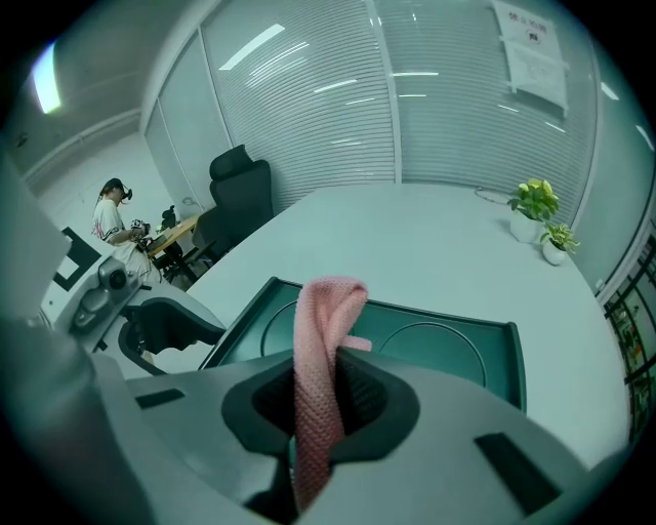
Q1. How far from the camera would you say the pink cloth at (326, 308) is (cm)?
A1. ~10.0cm.

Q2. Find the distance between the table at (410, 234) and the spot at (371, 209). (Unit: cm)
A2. ~17.5cm.

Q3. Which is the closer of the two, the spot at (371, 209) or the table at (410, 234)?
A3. The table at (410, 234).

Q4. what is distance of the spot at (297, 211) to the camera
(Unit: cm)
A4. ~56.6cm.

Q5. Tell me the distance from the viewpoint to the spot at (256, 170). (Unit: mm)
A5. ~798mm.

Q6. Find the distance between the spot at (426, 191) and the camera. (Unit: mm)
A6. ~509mm.

